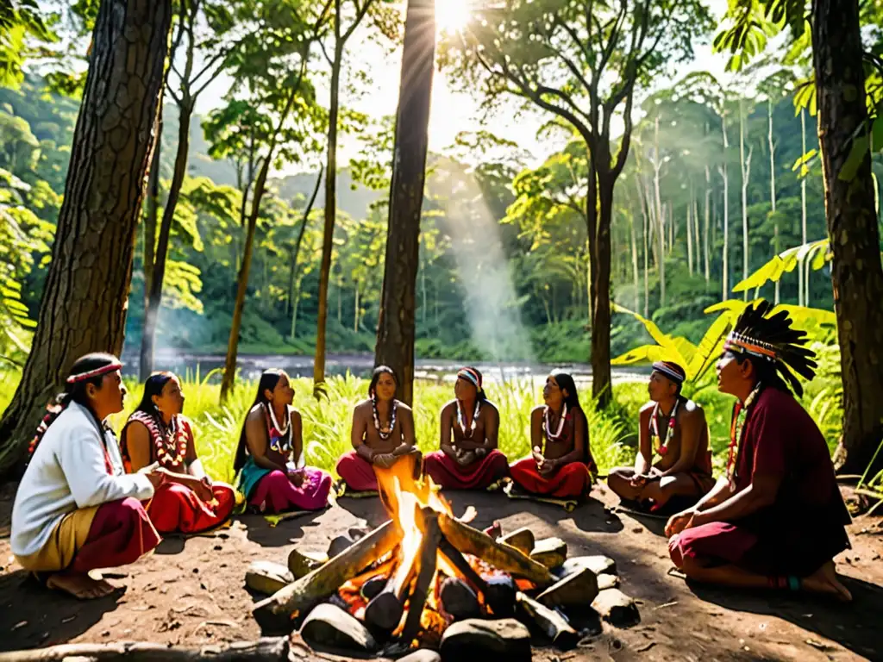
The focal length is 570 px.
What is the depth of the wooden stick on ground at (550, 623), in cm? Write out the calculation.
Edges: (518, 591), (574, 646)
Real size ~ 35.3 cm
Size in the image = sqrt((574 - 518)**2 + (646 - 591)**2) = 78 px
Distance = focal length * real size / size in the image = 570 * 35.3 / 78 = 258.0 cm
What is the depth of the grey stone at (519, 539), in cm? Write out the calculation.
Edges: (503, 535), (532, 550)
Real size ~ 19.7 cm
Size in the image = sqrt((532 - 503)**2 + (550 - 535)**2) = 33 px
Distance = focal length * real size / size in the image = 570 * 19.7 / 33 = 340.3 cm
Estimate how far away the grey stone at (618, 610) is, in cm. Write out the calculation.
Edges: (597, 594), (637, 623)
Real size ~ 23.9 cm
Size in the image = sqrt((637 - 597)**2 + (623 - 594)**2) = 49 px
Distance = focal length * real size / size in the image = 570 * 23.9 / 49 = 278.0 cm
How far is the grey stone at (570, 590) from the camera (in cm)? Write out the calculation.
Edges: (541, 603), (594, 572)
Real size ~ 30.4 cm
Size in the image = sqrt((594 - 541)**2 + (603 - 572)**2) = 61 px
Distance = focal length * real size / size in the image = 570 * 30.4 / 61 = 284.1 cm
